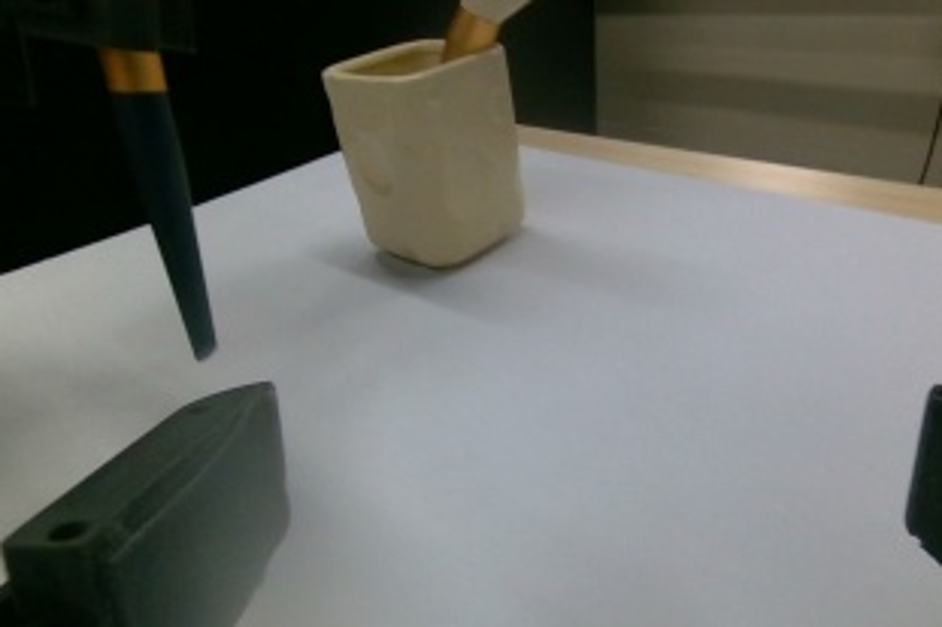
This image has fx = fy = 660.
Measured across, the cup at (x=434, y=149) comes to 3.8 inches.
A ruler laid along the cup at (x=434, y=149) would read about 5.5 inches.
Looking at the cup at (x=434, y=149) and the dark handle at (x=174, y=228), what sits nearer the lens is the dark handle.
